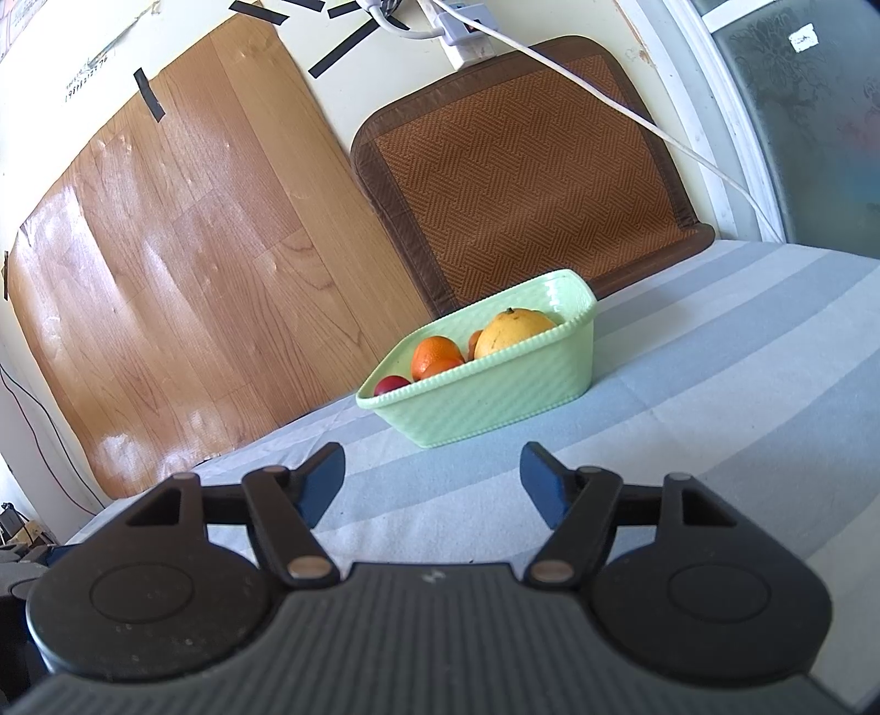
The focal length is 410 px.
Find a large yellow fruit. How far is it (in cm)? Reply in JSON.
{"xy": [511, 326], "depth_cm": 24.8}
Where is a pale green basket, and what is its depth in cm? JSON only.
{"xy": [545, 370], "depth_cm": 23.0}
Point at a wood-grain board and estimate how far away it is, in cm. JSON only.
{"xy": [206, 281], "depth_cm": 50.8}
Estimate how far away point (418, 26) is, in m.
0.403
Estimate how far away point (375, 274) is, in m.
0.500
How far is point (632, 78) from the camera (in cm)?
41.1
